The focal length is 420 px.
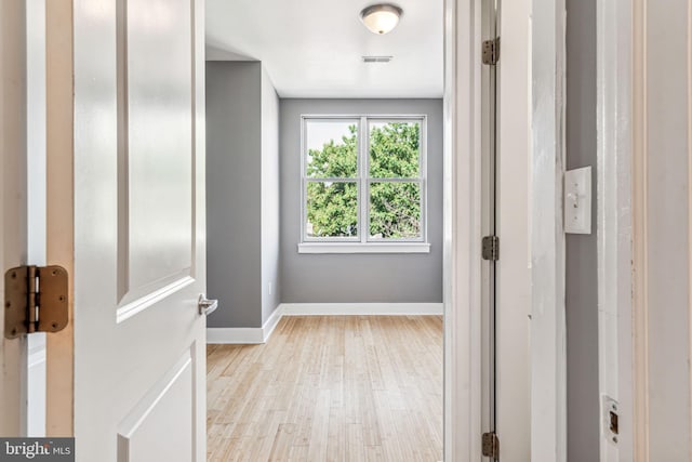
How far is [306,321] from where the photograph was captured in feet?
15.5

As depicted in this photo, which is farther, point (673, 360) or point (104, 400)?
point (104, 400)

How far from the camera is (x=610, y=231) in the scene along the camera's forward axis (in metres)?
0.57

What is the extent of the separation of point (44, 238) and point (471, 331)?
1.38m

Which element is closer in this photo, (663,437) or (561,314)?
(663,437)

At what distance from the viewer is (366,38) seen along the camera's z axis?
338cm

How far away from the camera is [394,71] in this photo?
13.6 ft

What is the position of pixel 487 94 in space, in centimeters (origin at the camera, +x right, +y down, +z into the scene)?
(53, -51, 156)

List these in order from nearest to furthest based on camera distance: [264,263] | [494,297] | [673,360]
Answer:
1. [673,360]
2. [494,297]
3. [264,263]

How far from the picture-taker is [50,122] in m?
0.57

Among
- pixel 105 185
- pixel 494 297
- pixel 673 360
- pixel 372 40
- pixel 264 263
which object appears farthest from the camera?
pixel 264 263

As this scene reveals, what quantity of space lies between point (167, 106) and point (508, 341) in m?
1.35

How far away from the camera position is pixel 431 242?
509cm

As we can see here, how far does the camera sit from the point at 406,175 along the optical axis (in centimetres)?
511

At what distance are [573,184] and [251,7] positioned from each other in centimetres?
282

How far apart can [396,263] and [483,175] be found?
3536 mm

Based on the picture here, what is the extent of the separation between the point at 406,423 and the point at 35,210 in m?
2.23

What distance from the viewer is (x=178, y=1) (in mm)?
1075

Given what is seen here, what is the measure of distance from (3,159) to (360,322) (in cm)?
435

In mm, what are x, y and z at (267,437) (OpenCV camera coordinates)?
(-409, 1076, 2186)

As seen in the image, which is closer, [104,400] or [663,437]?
[663,437]

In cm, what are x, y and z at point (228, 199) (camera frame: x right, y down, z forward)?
(-110, -29, 393)

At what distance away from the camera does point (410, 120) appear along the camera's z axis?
5.10 meters
